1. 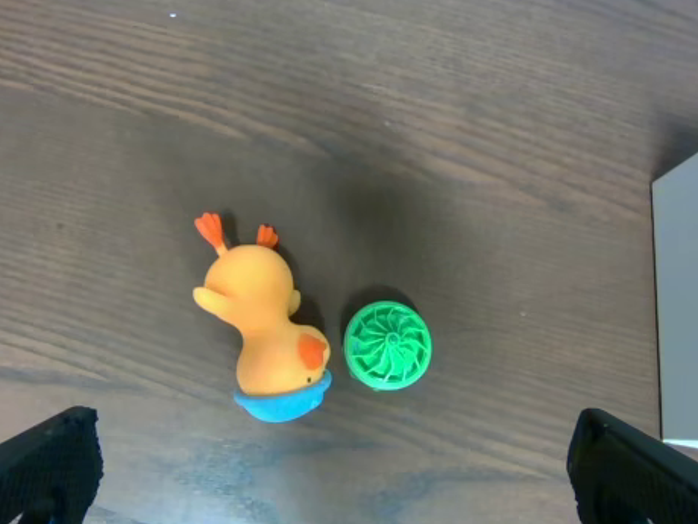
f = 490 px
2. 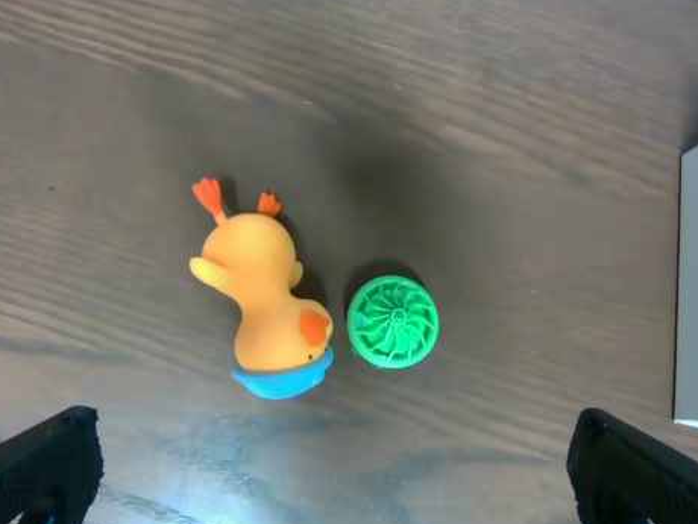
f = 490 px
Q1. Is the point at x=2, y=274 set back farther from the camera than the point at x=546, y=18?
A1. No.

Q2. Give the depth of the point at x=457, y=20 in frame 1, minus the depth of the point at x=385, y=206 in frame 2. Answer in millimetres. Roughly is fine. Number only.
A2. 86

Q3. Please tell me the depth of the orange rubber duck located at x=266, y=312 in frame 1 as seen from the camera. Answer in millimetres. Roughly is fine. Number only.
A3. 268

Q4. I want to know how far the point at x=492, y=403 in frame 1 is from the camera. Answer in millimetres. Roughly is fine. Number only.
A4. 311

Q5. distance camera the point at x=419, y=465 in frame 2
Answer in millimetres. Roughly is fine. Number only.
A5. 283

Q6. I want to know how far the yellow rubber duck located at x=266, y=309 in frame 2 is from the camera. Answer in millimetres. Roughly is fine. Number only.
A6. 250

